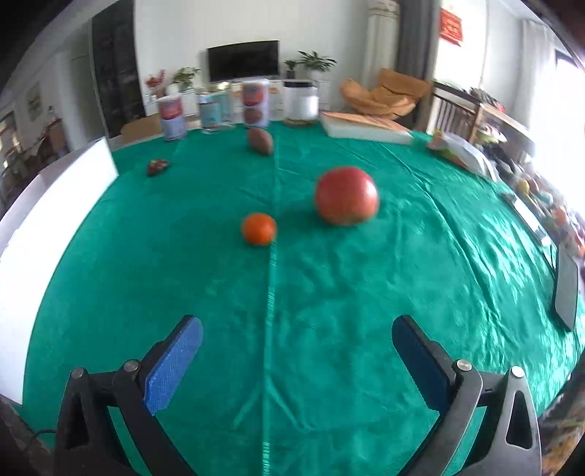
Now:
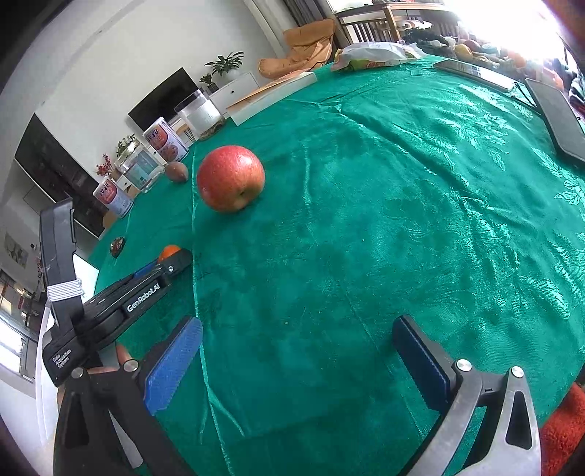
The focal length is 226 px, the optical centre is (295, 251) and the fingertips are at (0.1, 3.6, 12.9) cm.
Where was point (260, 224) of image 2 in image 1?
[354, 250]
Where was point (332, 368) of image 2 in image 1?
[390, 387]
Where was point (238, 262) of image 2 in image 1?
[329, 272]
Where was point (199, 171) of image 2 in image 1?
[324, 175]
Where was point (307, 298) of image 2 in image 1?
[386, 330]
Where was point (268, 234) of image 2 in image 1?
[361, 263]
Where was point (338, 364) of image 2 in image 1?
[395, 385]
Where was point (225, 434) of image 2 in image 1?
[274, 426]
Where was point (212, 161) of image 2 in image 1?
[347, 177]
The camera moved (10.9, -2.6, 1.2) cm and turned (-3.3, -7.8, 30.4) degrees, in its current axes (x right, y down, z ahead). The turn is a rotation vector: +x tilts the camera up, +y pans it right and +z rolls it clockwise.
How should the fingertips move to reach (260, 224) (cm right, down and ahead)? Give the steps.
Same point in image 1: (354, 250)
Lens distortion: small
Without the rotation = (354, 250) rotated by (3.3, 7.8, -30.4) degrees = (375, 198)
Disparity in x = 375 - 260 = 115 px
Pixels from centre = 375 - 295 = 80 px
Depth = (focal length * move right - pixels from centre * move ahead) / disparity = (226 * 10.9 - 80 * 1.2) / 115 = (2463.4 - 96) / 115 = 2367.4 / 115 = 20.6 cm
Right of the camera = (x - centre x) * depth / focal length = (260 - 295) * 20.6 / 226 = -3.2 cm
Down from the camera = (y - centre y) * depth / focal length = (224 - 251) * 20.6 / 226 = -2.5 cm
From the fingertips = (right, down, depth) - fingertips = (-3.2, -2.5, 20.6) - (0.1, 3.6, 12.9) = (-3.3, -6.1, 7.7) cm
Would the fingertips close on that exact spot? no
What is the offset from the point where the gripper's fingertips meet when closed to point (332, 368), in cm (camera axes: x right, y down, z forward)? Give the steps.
Same point in image 1: (390, 387)
Lens distortion: too large to triangulate
Depth by eye: about 11.4 cm
Right of the camera: about 2.0 cm
Down from the camera: about 6.6 cm
From the fingertips = (right, down, depth) - fingertips = (2.0, 6.6, 11.4) - (0.1, 3.6, 12.9) = (1.9, 3.0, -1.5) cm
Would the fingertips close on that exact spot? no
